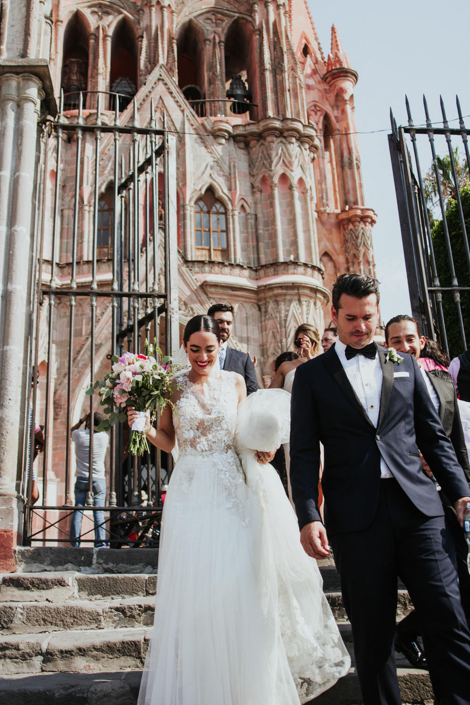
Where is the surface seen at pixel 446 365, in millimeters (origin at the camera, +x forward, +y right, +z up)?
(4817, 1425, -87)

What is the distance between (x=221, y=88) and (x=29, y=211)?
20617 mm

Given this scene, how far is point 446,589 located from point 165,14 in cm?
2637

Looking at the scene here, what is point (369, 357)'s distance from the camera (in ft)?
10.4

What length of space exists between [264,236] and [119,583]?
62.6 ft

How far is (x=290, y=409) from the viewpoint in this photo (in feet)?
11.6

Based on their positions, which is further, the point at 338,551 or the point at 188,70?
the point at 188,70

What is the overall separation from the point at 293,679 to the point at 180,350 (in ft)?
7.03

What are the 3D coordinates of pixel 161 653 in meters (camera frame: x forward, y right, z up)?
(3.17, -0.33, -1.33)

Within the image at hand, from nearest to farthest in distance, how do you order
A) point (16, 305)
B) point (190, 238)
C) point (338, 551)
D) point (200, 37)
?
point (338, 551), point (16, 305), point (190, 238), point (200, 37)

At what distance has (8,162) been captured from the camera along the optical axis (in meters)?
6.29

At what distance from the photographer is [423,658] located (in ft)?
12.1

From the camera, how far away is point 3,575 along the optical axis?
473 centimetres

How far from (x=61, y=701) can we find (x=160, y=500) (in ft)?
13.0

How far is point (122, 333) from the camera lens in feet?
22.9

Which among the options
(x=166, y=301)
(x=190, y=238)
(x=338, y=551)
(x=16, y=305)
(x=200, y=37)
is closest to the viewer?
(x=338, y=551)

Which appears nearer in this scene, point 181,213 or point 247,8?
point 181,213

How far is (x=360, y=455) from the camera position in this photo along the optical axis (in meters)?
2.94

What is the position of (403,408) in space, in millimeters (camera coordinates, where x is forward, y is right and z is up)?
(3069, 724, -239)

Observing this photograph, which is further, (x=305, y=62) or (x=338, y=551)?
(x=305, y=62)

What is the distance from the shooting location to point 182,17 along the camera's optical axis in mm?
26400

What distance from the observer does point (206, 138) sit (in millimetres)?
23642

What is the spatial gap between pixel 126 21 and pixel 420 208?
74.4 feet
